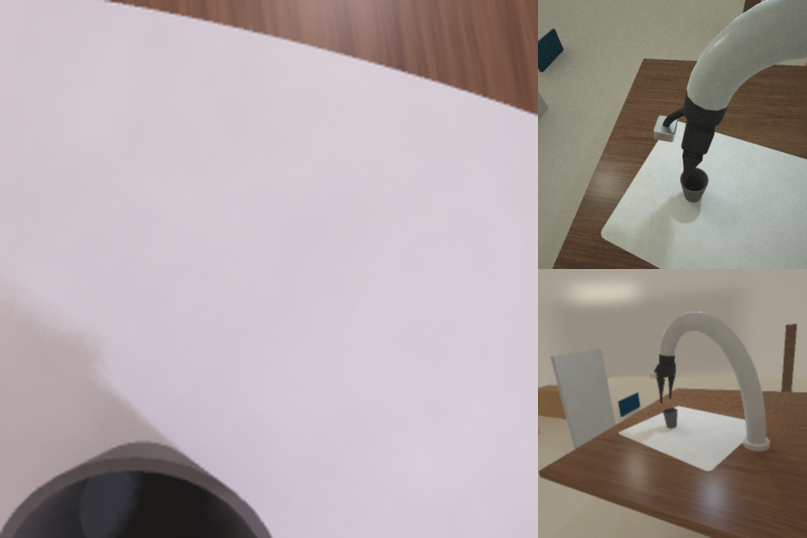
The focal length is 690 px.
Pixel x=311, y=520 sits 0.228 m from the camera.
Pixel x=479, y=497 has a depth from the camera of 0.238 m.
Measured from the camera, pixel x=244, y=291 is 0.230 m away.
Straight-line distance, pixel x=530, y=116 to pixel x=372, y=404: 0.124 m.
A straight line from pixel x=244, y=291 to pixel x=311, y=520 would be 0.082 m long.
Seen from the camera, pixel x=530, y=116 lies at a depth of 0.253 m.
